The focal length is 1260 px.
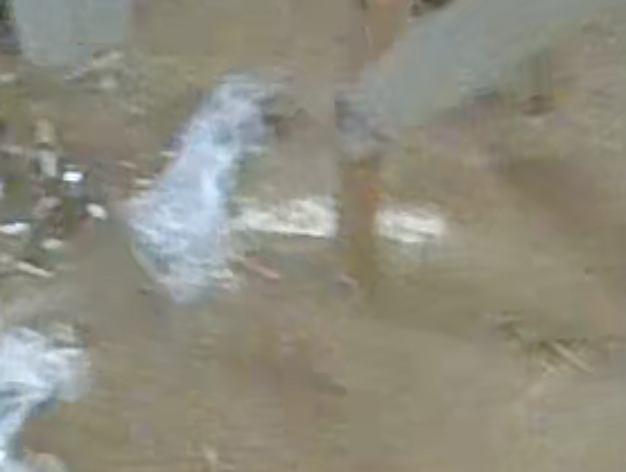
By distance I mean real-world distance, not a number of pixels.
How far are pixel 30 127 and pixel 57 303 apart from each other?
446 mm

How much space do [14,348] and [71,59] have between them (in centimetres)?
71.0

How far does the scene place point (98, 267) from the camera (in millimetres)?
1832

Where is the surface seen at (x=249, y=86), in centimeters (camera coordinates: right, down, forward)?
(-10.7, -25.3, 213.5)

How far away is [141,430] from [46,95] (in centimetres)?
79.6

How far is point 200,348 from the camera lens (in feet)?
5.839

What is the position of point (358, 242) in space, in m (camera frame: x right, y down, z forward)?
(0.063, 0.009, 1.795)

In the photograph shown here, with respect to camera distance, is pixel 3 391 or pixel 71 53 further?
pixel 71 53

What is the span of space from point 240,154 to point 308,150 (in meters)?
0.122

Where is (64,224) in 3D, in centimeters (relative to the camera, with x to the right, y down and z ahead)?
(-39.0, -1.7, 196.6)

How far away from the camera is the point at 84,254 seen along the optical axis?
1.865 m

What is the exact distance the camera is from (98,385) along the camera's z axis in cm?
176.0

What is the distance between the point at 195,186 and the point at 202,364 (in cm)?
35.1

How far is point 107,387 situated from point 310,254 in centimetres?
37.2

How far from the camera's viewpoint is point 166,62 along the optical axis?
2473mm

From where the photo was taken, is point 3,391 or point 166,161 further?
point 166,161

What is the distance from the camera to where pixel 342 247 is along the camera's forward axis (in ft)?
6.328

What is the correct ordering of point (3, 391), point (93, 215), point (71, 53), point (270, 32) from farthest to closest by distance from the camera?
point (270, 32) → point (71, 53) → point (93, 215) → point (3, 391)

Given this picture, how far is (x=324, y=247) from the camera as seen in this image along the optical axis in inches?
75.59

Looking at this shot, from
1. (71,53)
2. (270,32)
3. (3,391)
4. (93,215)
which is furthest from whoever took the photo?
(270,32)

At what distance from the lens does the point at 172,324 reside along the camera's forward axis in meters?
1.756

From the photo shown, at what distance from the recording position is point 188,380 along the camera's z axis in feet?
5.792
